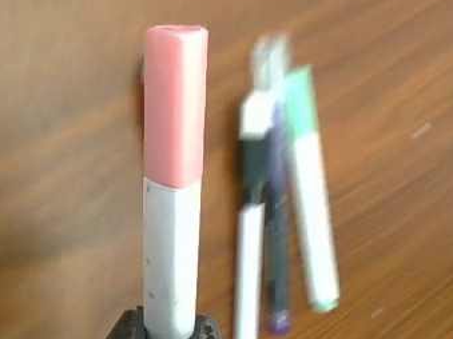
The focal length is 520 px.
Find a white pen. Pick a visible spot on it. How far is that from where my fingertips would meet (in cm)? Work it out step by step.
Where the fingertips would meet: at (169, 325), depth ~ 14.8 cm
White pen: at (177, 48), depth ~ 9.6 cm
Ahead = object depth - fingertip depth = 9.6 - 14.8 = -5.2 cm
Right of the fingertips ~ 0.4 cm
Down from the fingertips ~ -6.0 cm
Straight-line distance = sqrt(ahead**2 + right**2 + down**2) = sqrt((-5.2)**2 + 0.4**2 + (-6.0)**2) = 7.9 cm
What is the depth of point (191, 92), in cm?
10.0
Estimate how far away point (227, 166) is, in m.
0.236
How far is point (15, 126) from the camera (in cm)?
18.4
